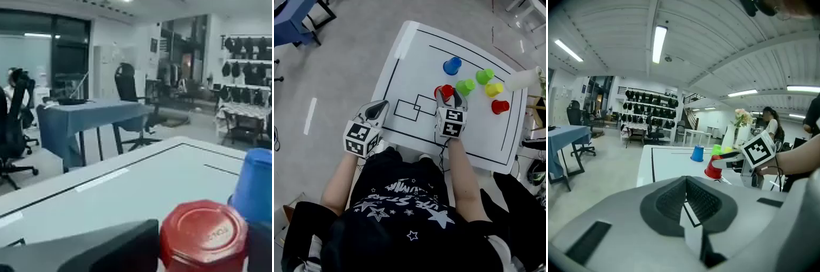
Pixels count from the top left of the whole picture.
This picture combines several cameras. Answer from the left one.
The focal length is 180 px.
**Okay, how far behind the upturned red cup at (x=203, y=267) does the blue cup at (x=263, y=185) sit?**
~0.08 meters

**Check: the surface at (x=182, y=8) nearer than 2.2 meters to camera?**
no

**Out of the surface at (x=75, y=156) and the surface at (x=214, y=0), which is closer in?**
the surface at (x=75, y=156)

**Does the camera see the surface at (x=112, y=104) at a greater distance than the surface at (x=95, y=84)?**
no

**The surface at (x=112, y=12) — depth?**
~4.59 meters

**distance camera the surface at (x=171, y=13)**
~4.10 meters

